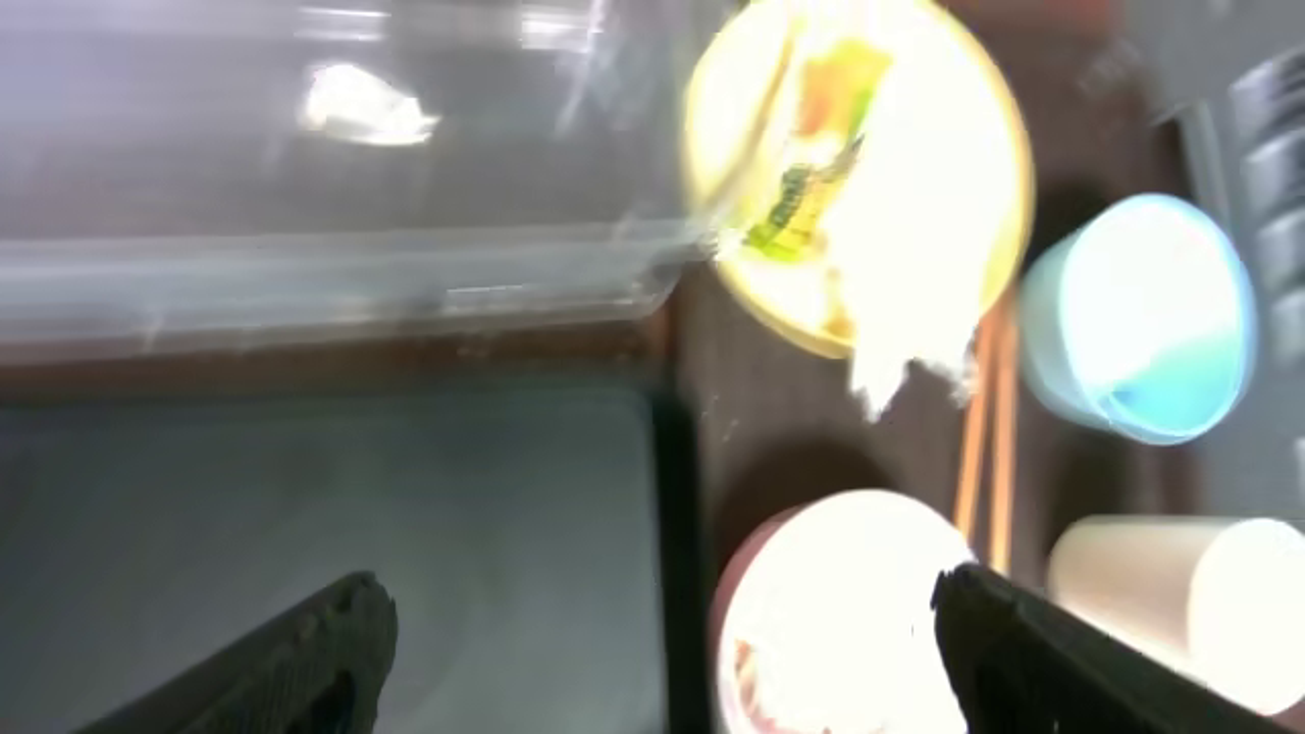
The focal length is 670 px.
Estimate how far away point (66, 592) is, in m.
0.228
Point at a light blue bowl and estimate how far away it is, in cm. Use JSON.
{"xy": [1134, 294], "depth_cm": 36.7}
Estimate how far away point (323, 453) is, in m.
0.254
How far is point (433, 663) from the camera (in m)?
0.258
